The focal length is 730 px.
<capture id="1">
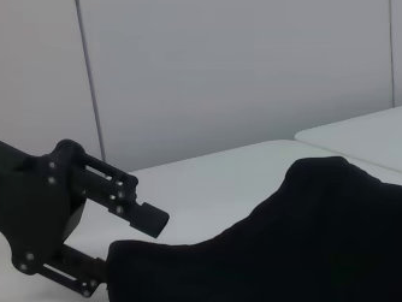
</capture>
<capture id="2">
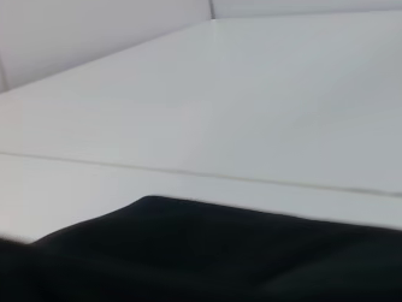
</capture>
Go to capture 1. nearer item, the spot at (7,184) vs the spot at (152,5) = the spot at (7,184)
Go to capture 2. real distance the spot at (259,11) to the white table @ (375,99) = 0.559 meters
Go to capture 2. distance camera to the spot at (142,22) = 1.131 meters
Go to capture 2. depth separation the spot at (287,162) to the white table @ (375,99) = 0.117 meters
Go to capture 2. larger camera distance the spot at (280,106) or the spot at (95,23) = the spot at (95,23)
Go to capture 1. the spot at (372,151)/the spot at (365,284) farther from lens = the spot at (372,151)
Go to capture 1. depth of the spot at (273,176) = 0.699 meters
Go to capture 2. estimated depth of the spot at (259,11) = 1.170 meters
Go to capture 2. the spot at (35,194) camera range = 0.552 meters
